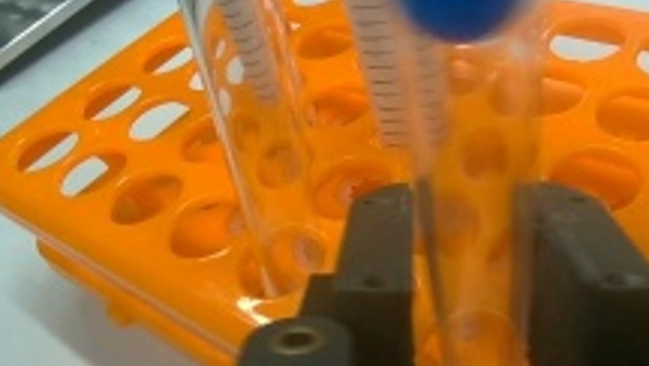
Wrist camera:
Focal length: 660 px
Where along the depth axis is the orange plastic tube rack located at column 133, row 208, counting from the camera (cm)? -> 16.3 cm
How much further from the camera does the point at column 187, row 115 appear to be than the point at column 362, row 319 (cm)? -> 10.6 cm
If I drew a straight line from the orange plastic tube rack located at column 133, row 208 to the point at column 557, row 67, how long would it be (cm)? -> 10.6 cm
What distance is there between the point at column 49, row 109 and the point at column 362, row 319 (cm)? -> 15.5 cm
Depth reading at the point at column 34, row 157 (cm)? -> 19.6 cm
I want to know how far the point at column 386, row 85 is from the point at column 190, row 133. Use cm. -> 5.8 cm
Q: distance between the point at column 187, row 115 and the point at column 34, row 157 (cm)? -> 4.8 cm
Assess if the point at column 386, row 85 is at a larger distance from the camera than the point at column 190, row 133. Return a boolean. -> false
